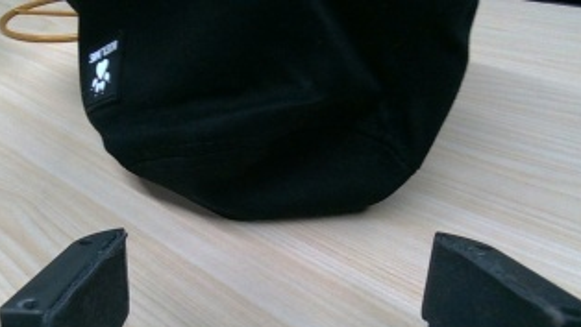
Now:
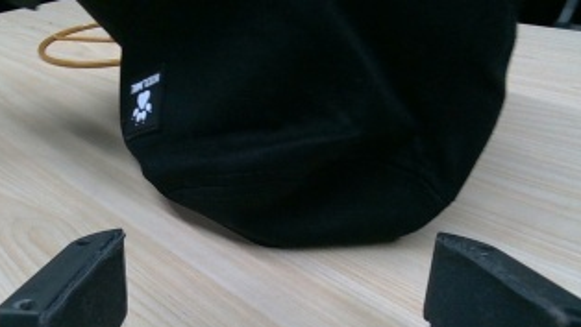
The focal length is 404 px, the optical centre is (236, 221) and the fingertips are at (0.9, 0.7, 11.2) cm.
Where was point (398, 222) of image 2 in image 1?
[365, 192]
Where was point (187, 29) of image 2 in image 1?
out of view
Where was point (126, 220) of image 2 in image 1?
[90, 197]
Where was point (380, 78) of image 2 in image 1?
[341, 41]
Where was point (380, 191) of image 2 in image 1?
[345, 160]
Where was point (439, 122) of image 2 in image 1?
[401, 88]
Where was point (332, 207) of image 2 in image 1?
[298, 178]
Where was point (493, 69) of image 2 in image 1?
[455, 31]
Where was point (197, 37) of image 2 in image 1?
[152, 0]
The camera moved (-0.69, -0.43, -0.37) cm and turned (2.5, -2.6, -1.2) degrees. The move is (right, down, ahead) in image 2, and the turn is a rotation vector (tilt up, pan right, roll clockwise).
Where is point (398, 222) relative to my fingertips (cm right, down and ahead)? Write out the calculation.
Match in image 1: (365, 192)
Lens distortion: small, but there's too little parallax to triangulate reliably
Depth ≈ 17.6 cm
Right of the camera = (x − centre x) × depth / focal length = (398 − 236) × 17.6 / 404 = 7.1 cm
Down from the camera = (y − centre y) × depth / focal length = (222 − 221) × 17.6 / 404 = 0.0 cm
From the fingertips = (right, down, depth) − fingertips = (7.1, 0.0, 17.6) − (0.9, 0.7, 11.2) = (6.2, -0.7, 6.4) cm
Between the fingers? no
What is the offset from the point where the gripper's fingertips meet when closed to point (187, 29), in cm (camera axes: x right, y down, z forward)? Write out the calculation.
Match in image 1: out of view, so can't triangulate
Depth ≈ 16.4 cm
Right of the camera = (x − centre x) × depth / focal length = (187 − 236) × 16.4 / 404 = -2.0 cm
Down from the camera = (y − centre y) × depth / focal length = (29 − 221) × 16.4 / 404 = -7.8 cm
From the fingertips = (right, down, depth) − fingertips = (-2.0, -7.8, 16.4) − (0.9, 0.7, 11.2) = (-2.9, -8.5, 5.2) cm
Between the fingers? no
